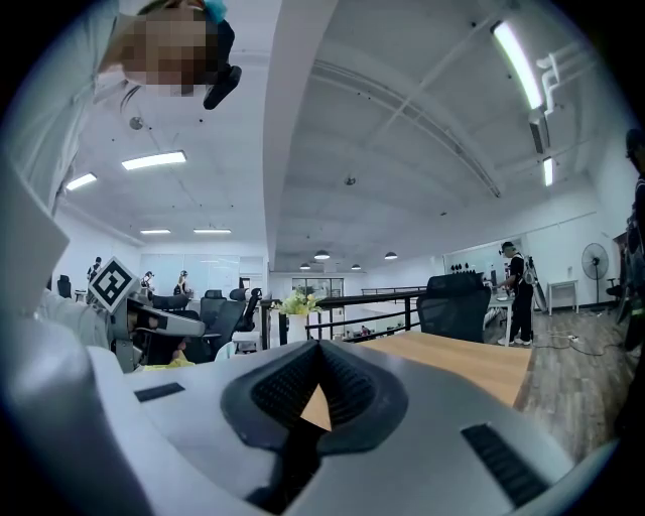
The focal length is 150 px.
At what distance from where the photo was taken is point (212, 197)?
11.305ft

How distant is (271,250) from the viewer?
4008 millimetres

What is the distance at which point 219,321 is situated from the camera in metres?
1.527

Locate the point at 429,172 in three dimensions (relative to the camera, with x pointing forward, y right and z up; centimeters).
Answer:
(280.7, 251.6, 214.2)

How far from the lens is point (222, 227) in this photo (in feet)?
15.822

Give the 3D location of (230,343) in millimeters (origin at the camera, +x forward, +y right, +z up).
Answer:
(950, -676, -581)

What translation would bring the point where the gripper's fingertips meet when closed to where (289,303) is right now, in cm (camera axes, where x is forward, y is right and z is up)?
(51.5, -12.9, -11.3)

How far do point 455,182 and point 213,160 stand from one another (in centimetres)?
575.6

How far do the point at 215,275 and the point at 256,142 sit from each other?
172.91 inches

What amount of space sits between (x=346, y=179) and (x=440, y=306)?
2326 mm

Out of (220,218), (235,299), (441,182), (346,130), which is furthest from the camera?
(220,218)

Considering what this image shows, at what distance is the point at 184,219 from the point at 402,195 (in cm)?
703.8

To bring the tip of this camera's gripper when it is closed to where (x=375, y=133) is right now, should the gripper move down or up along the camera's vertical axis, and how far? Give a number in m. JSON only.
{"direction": "up", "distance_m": 2.262}

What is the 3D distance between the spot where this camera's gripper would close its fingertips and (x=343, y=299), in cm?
126.9

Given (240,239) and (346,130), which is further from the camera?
(240,239)

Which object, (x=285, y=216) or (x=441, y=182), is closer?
(x=441, y=182)

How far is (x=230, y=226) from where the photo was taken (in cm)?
487.9

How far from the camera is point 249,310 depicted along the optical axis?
256.6 centimetres

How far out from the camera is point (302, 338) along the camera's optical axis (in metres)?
0.617

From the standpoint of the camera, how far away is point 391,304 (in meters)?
6.810

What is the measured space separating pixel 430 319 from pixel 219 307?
2.928m

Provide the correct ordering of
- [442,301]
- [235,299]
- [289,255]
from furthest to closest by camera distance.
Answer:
[289,255] > [235,299] > [442,301]

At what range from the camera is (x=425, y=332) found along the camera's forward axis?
3.121 ft

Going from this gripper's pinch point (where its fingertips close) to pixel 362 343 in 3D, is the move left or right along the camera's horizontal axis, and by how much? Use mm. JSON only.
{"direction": "right", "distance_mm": 251}

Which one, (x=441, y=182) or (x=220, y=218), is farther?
(x=220, y=218)

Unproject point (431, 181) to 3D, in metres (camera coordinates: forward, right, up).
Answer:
(3.116, 2.801, 2.108)

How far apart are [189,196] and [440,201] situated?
7.401 m
